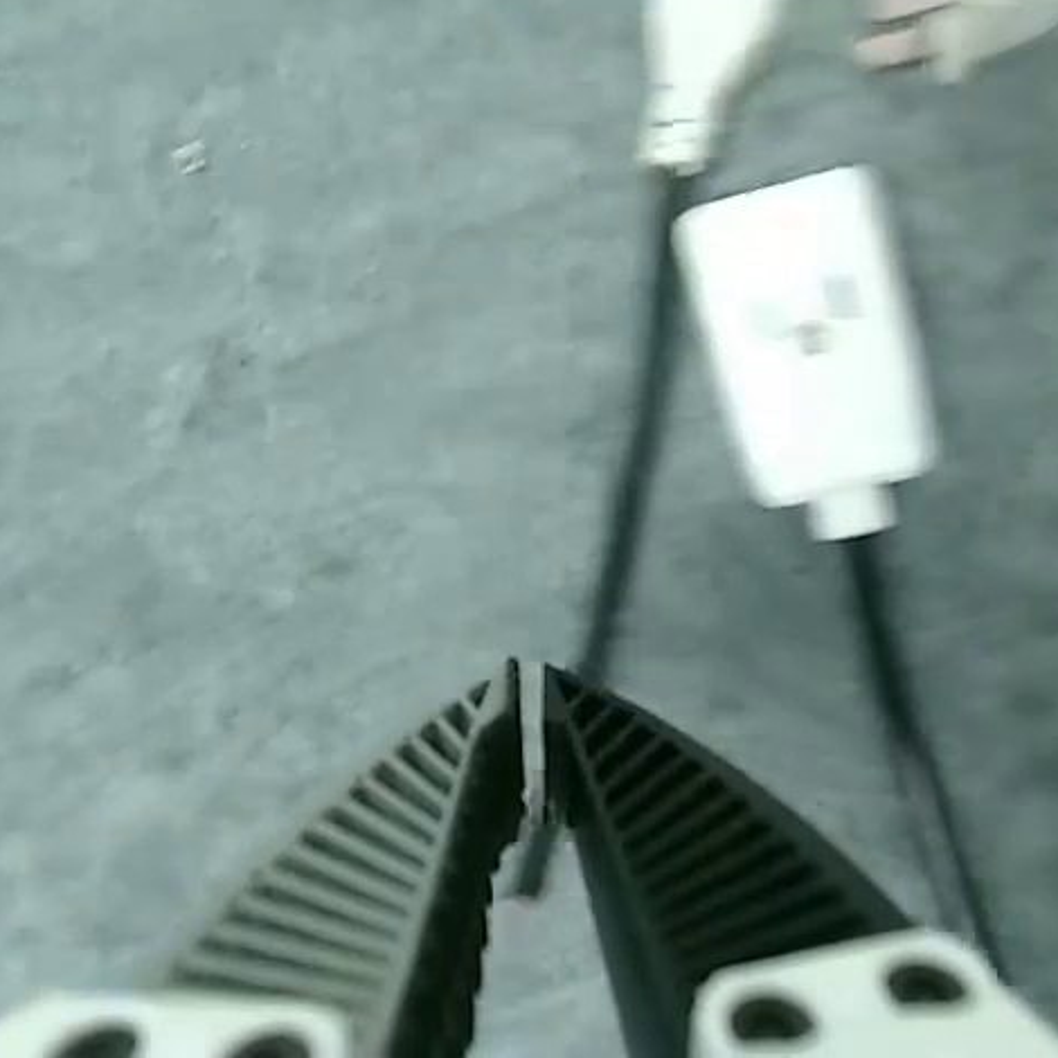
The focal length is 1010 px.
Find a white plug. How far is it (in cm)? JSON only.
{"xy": [800, 293], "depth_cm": 15.7}
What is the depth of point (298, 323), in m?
0.189
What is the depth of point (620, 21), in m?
0.190
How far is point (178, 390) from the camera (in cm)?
18.9
